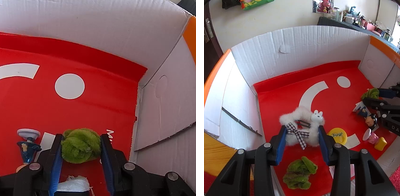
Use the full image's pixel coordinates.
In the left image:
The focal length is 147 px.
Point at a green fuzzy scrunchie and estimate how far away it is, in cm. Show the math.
Position in the image: (80, 145)
Opposite edges: (61, 147), (100, 145)
Apparent size = √((100 - 61)² + (147 - 145)²) = 39 px
Physical size ≈ 2.8 cm
Depth = focal length · physical size / apparent size = 147 · 2.8 / 39 = 10.6 cm
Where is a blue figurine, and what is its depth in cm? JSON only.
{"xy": [28, 149], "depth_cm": 10.7}
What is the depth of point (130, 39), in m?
0.126
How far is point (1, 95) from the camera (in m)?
0.143
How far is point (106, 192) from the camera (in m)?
0.109
